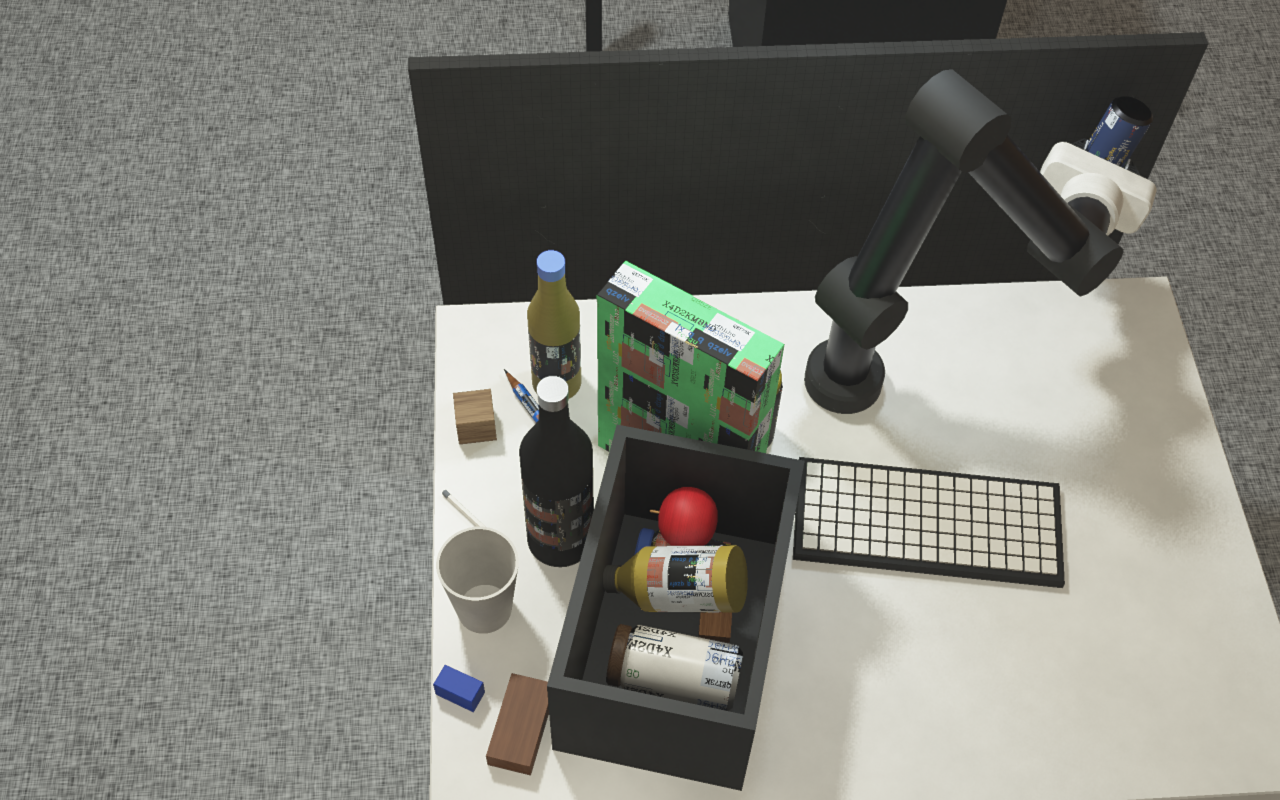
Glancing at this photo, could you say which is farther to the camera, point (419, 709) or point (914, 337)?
point (419, 709)

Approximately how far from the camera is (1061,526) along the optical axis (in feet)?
5.578

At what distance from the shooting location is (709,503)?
158.6cm

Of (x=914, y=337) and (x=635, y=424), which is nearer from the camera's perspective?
(x=635, y=424)

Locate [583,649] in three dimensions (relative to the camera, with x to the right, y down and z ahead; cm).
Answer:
(-5.8, 25.8, 155.2)

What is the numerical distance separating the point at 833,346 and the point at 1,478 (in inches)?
60.64

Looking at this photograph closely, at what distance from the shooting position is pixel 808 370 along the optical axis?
5.865 ft

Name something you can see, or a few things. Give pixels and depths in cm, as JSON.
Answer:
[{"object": "keyboard", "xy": [929, 522], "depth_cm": 169.5}, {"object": "pencil", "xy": [462, 509], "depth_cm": 170.4}]

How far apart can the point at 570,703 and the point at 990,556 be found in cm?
52.7

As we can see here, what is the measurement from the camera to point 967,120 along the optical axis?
4.843 ft

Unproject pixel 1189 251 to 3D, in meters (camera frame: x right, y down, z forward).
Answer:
(1.045, -0.282, 2.853)

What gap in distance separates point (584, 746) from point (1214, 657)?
0.692m

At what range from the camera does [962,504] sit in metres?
1.708

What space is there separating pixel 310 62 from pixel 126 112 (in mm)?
379

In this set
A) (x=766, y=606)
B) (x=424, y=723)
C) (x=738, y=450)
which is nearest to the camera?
(x=766, y=606)

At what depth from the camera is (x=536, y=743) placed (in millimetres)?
1533

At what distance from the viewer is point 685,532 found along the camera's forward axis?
1.573m

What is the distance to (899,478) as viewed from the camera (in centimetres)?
172.6
